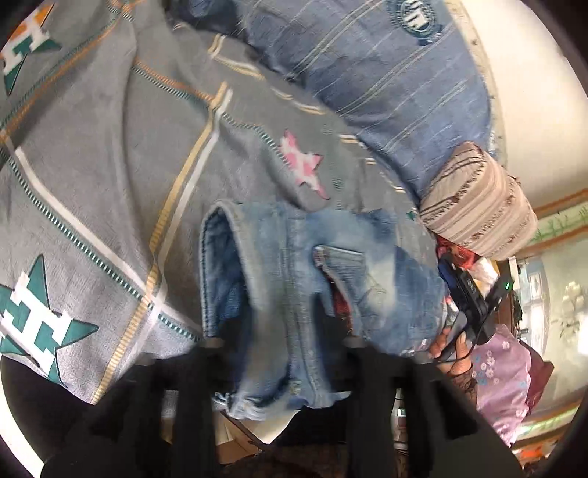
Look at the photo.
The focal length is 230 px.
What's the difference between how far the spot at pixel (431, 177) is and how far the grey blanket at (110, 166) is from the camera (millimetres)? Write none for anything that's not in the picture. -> ~454 millimeters
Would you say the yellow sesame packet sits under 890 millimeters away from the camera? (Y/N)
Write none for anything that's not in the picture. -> none
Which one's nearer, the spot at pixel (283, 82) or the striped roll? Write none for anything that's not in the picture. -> The spot at pixel (283, 82)
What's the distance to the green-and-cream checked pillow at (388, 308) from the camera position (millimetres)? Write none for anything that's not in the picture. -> none
